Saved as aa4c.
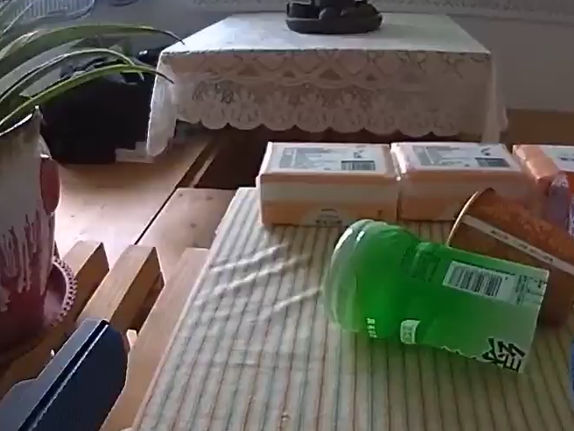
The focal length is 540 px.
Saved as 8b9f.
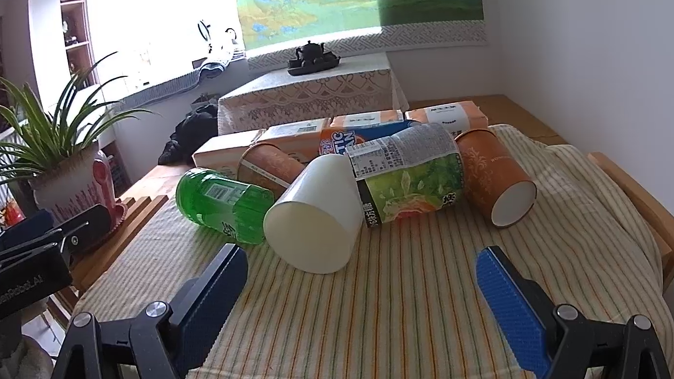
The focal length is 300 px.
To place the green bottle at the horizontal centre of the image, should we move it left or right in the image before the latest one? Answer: Left
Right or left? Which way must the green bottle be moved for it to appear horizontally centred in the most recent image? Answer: Right
